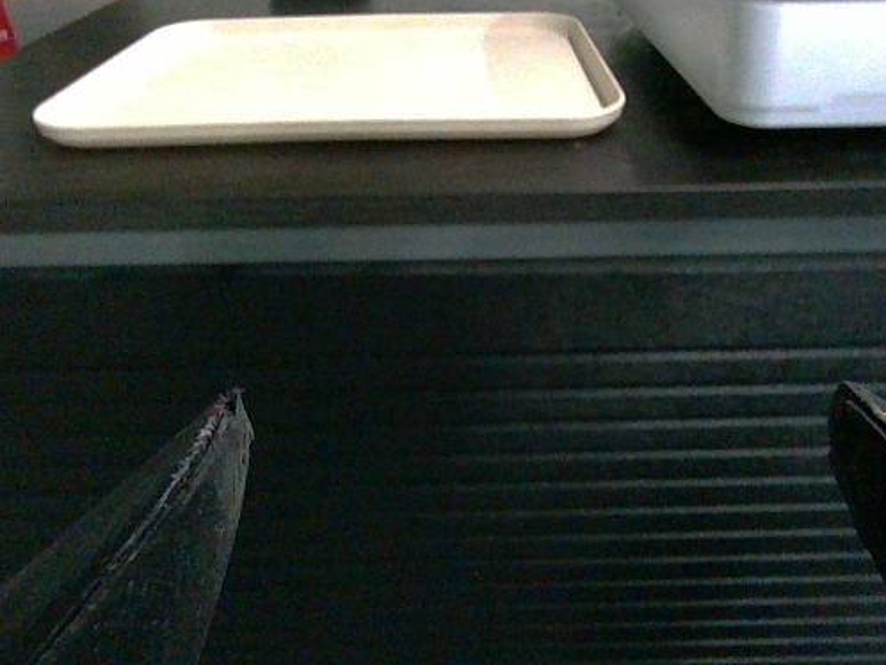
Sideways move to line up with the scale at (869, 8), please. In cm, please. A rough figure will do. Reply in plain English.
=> To line the gripper up with the scale at (869, 8), it needs to move 16 cm to the right.
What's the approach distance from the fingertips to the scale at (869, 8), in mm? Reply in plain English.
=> Counting only the direction the gripper points, the scale at (869, 8) is ahead of the jaw tips by 229 mm.
